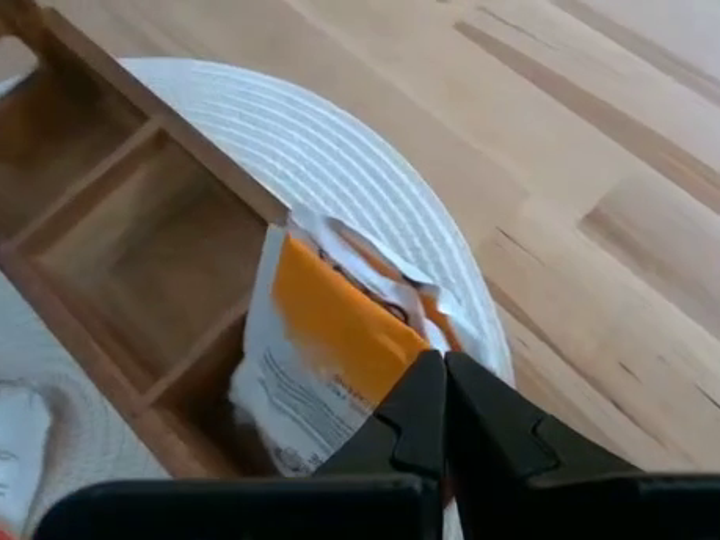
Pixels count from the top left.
the white-and-orange square tea sachet at (322, 353) sideways distance from gripper: left by 1.2 in
the white-and-orange square tea sachet at (322, 353) forward offset from the gripper tips along the gripper's pointing direction: 0.8 in
